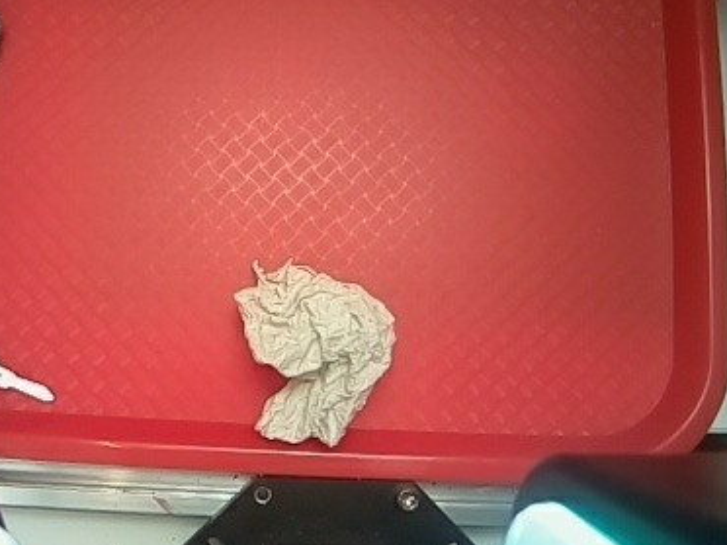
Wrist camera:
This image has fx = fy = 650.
Q: camera to the tray located at column 522, row 102 distance pls
In inches, please. Tell me briefly.
A: Roughly 12.6 inches.
Q: If I'm looking through this camera, how far away is the surface at column 294, row 14, in inches? Tell me briefly.
A: Roughly 12.0 inches from the viewpoint.
Q: Compute the depth of the surface at column 159, row 342 in camera coordinates. In inches, please. Tell me briefly.
A: Estimated at 11.0 inches.
Q: What is the distance between the camera and the surface at column 30, row 356, in inches? Tell me briefly.
A: Looks like 10.5 inches.
